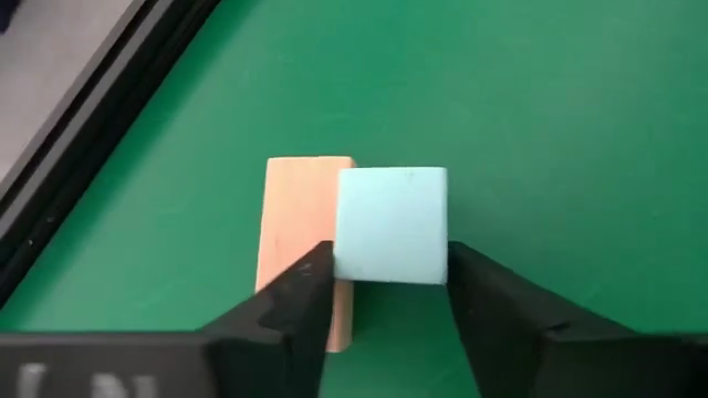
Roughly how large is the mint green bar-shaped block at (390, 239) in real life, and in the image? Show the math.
Real span ≈ 3.0 cm
Edges: (390, 168), (390, 281)
Span in the image = 281 − 168 = 113 px
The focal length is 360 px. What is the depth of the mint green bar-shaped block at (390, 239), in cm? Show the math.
Depth = focal length × real span / span in the image = 360 × 3.0 / 113 = 9.6 cm
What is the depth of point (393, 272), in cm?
9.1
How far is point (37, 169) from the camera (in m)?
0.144
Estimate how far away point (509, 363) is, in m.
0.070
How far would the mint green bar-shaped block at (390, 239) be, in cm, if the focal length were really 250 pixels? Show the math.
Depth = focal length × real span / span in the image = 250 × 3.0 / 113 = 6.6 cm
